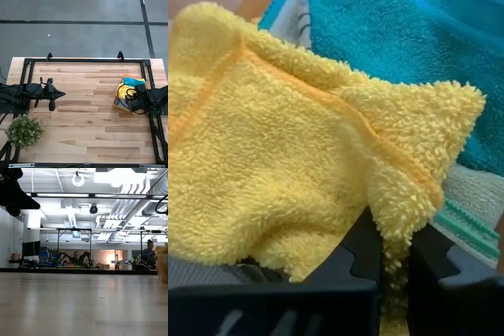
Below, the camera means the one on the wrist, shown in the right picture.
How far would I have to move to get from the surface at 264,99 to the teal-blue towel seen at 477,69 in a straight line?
9.7 cm.

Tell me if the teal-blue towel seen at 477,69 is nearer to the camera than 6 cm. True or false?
False.

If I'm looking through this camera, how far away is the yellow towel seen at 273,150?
11.1 cm.

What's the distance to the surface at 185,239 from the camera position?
10.7 cm.

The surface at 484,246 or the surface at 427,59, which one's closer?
The surface at 484,246.

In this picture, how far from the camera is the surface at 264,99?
11.2 cm.

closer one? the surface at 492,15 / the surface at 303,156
The surface at 303,156.

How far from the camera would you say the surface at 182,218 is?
10.7 cm.

